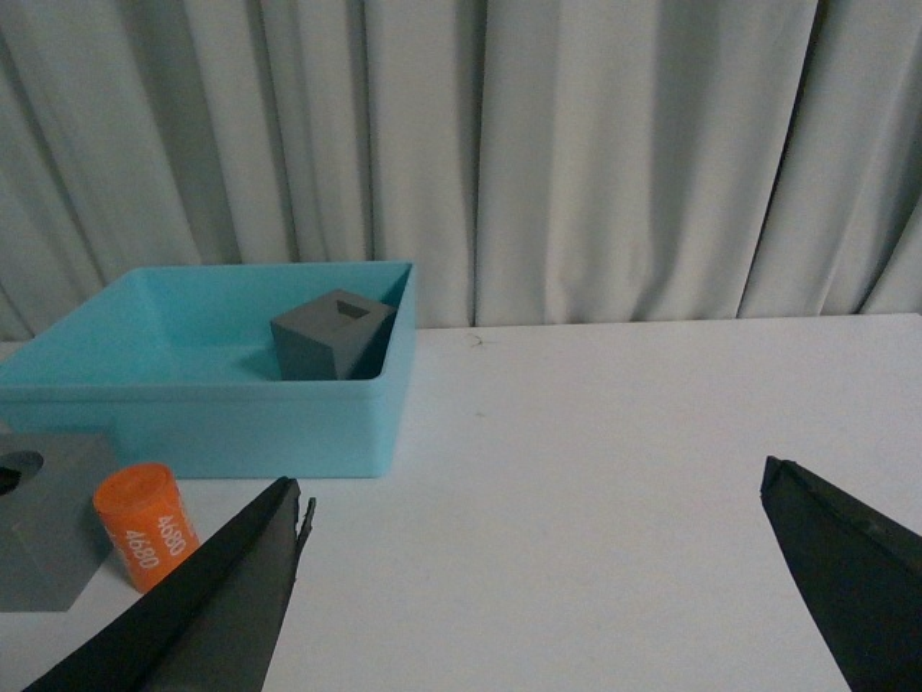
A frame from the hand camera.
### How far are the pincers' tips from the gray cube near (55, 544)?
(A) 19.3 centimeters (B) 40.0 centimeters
(B) 40.0 centimeters

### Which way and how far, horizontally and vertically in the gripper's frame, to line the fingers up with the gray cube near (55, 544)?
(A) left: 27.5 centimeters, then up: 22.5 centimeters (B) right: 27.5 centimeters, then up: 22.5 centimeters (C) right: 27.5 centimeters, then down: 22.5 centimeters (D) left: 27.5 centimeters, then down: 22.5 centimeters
(D) left: 27.5 centimeters, then down: 22.5 centimeters

